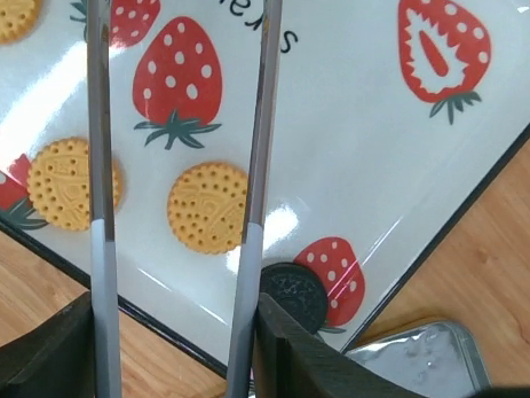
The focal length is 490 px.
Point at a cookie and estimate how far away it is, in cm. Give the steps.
Position in the image: (207, 208)
Edges: (202, 252), (210, 162)
Size in the image = √((210 − 202)² + (252 − 162)²) = 90 px
Actual size ≈ 4.8 cm
Depth = focal length × actual size ÷ size in the image = 490 × 4.8 ÷ 90 = 26.1 cm
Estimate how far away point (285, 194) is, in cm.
26.7
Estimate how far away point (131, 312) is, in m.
0.274
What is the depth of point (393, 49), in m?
0.250
